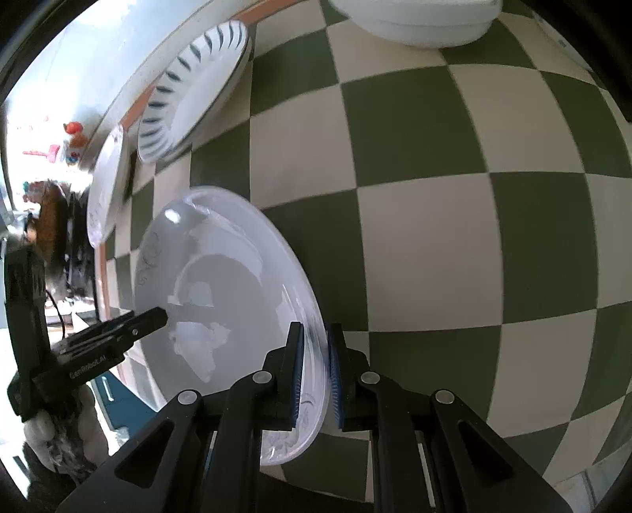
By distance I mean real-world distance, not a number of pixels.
Distance (the spot at <346, 137>, the spot at <279, 399>): 14.2 cm
the spot at <321, 327> distance to camera: 10.9 cm
viewer distance to the spot at <188, 438>: 4.7 cm
farther item, the spot at <346, 137> vs the spot at <508, 198>: The spot at <346, 137>
depth reading for the spot at <279, 399>: 6.8 cm
